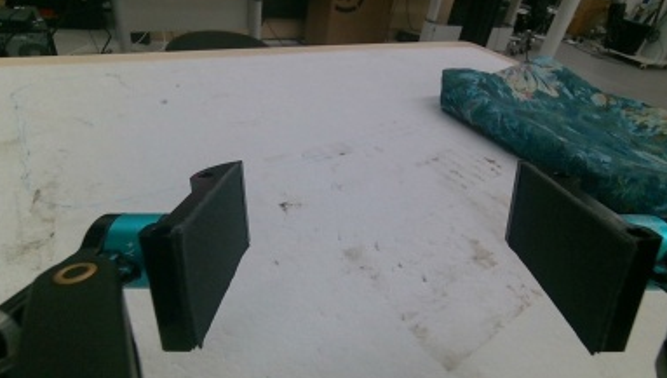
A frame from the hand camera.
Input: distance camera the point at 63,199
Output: Looking through the camera, the point at 63,199 is about 20.1 cm away.
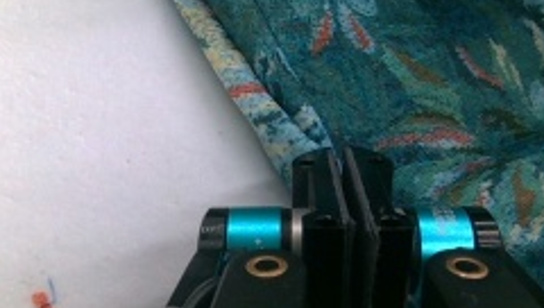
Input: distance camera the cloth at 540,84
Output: Looking through the camera, the cloth at 540,84 is about 14.3 cm away.
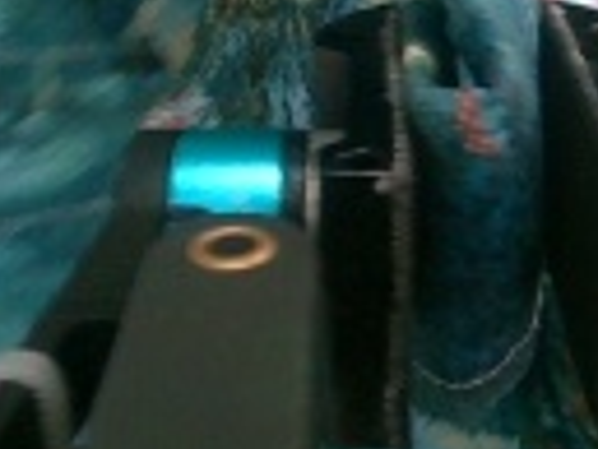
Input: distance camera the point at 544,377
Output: Looking through the camera, the point at 544,377 is about 10.3 cm away.
